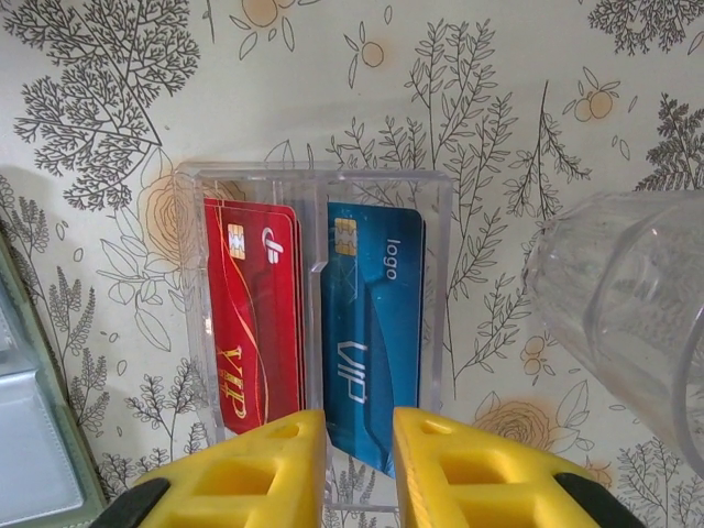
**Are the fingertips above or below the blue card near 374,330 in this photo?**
below

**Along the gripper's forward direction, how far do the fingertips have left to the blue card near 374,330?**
3.8cm

